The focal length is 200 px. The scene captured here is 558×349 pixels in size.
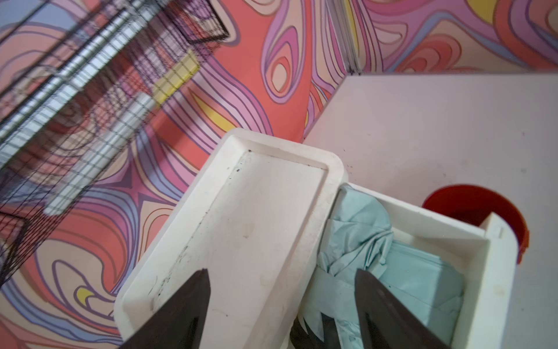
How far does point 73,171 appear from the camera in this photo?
0.679 feet

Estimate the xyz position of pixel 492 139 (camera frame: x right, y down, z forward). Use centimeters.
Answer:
(39.9, -5.7, 36.5)

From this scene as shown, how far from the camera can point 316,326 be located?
16.9cm

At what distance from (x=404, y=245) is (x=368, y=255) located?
4.3cm

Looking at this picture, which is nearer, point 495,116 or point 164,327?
point 164,327

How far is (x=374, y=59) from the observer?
646 mm

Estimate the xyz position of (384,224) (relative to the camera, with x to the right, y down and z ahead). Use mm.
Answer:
(102, 48, 190)

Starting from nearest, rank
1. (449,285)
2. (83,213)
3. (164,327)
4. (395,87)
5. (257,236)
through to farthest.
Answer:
(164,327) < (449,285) < (257,236) < (83,213) < (395,87)

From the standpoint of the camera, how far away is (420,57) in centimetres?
55.1

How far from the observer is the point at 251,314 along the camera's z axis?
0.187 metres

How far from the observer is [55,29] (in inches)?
11.07

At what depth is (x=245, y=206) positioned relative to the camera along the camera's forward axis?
263 mm

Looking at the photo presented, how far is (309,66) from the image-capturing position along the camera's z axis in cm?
59.6

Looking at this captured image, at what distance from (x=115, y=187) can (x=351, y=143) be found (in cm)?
54.2

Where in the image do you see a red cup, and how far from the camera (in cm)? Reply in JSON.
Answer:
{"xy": [471, 205], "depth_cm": 26.9}

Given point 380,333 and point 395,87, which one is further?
point 395,87

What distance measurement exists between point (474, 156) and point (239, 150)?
0.434 meters

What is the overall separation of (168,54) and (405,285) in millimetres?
490
